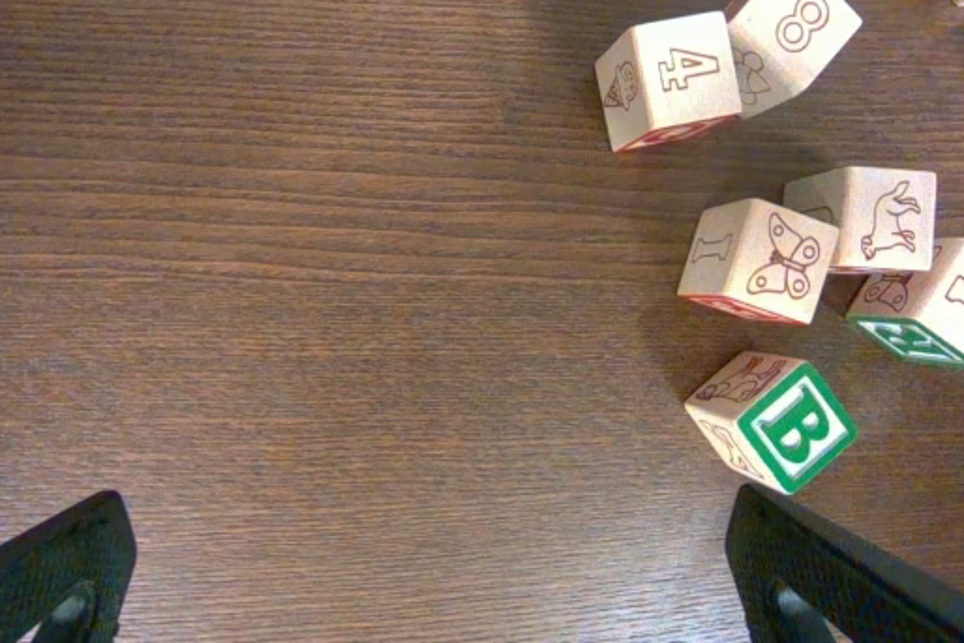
- After mirroring the image horizontally, which of the two has the larger x coordinate, the pale block at (940, 315) or the beige block at (794, 23)? Answer in JSON.
- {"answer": "the beige block"}
- If someone wants the gripper to touch the beige block at (794, 23), which way, left or right, should they move it in the camera's view? Answer in JSON.
- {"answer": "right"}
